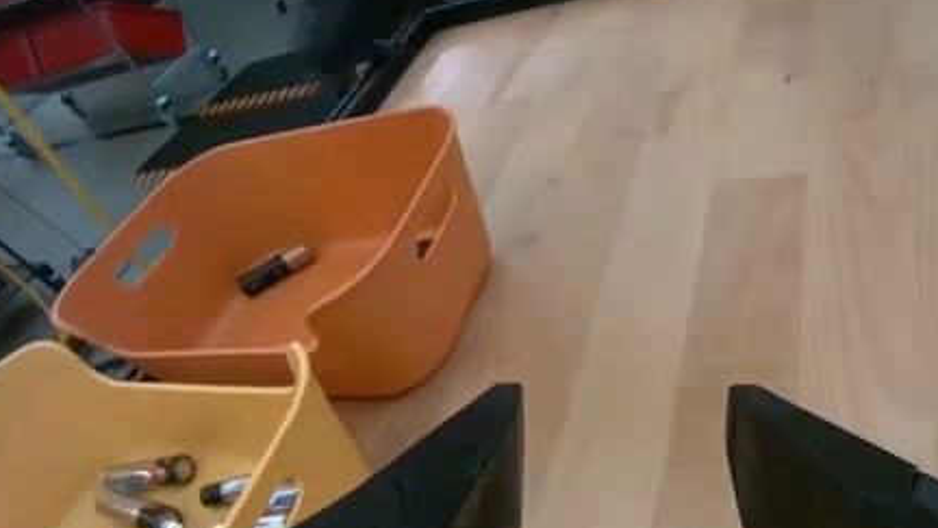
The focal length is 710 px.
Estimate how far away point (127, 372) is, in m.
0.353
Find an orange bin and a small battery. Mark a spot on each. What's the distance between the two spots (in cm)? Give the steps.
Orange bin: pixel (355, 190), depth ≈ 40.9 cm
Small battery: pixel (133, 476), depth ≈ 33.8 cm
Difference in the image plane ≈ 17.3 cm
Depth difference = 40.9 − 33.8 = 7.1 cm
Distance = √(difference in the image plane² + depth difference²) = √(17.3² + 7.1²) = 18.7 cm
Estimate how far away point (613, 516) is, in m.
0.258
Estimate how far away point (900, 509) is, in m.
0.068
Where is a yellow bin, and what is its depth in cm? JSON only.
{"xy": [46, 422], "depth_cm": 33.8}
